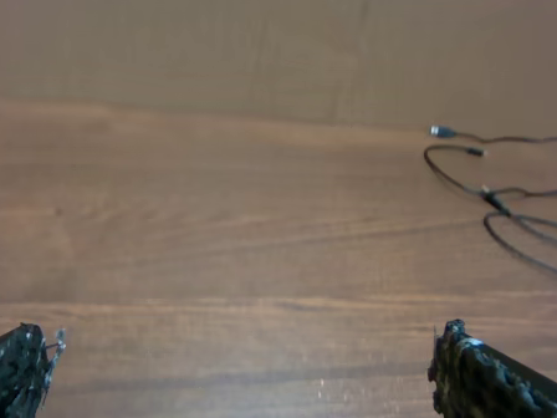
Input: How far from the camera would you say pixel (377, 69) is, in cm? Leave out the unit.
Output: 67.3
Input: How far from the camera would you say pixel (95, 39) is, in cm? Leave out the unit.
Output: 54.5
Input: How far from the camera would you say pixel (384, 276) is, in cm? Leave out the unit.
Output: 43.4
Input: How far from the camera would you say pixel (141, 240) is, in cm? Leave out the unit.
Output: 39.9
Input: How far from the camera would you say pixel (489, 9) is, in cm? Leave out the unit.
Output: 65.3
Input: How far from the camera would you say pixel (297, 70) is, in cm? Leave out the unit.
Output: 64.3
